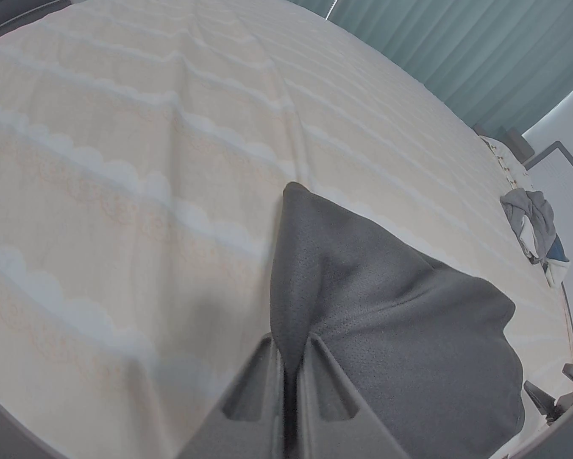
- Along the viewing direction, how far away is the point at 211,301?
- Roughly 10.1 cm.
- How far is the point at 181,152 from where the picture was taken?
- Somewhere near 13.4 cm.
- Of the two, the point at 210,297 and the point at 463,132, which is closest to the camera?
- The point at 210,297 is nearer.
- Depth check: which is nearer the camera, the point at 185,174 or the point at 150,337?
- The point at 150,337 is in front.
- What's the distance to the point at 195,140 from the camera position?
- 14.3 cm, roughly.
